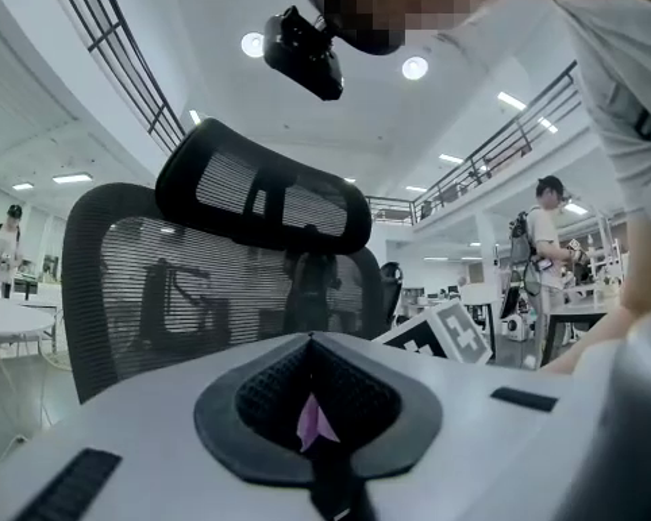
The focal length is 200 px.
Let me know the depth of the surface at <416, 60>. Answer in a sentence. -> I'd estimate 2.36 meters.
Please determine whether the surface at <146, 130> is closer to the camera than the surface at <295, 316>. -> No.
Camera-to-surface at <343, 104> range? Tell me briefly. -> About 4.03 meters from the camera.
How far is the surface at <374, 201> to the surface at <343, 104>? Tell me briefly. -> Around 2.64 meters.
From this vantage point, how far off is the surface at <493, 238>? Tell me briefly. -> Looks like 2.99 meters.
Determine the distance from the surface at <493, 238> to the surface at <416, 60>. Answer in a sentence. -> My estimate is 3.32 meters.
